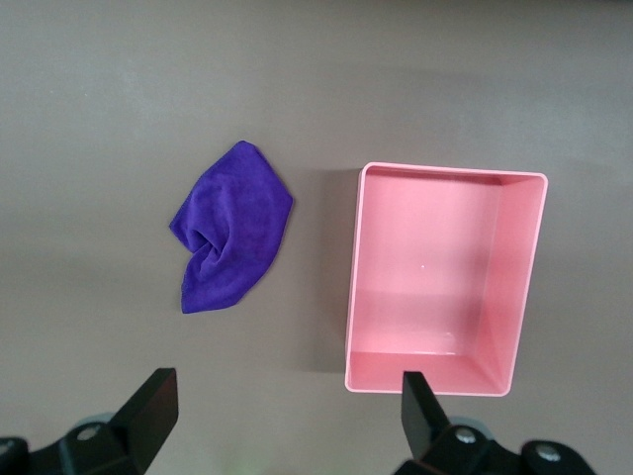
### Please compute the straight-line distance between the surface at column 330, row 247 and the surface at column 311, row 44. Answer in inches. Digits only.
11.7

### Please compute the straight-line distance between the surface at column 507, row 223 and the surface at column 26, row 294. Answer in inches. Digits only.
29.7

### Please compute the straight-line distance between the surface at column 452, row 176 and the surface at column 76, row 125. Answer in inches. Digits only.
22.0

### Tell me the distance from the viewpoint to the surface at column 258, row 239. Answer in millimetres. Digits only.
577

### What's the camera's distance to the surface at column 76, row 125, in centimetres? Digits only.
55.2

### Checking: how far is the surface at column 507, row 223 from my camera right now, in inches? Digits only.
22.2

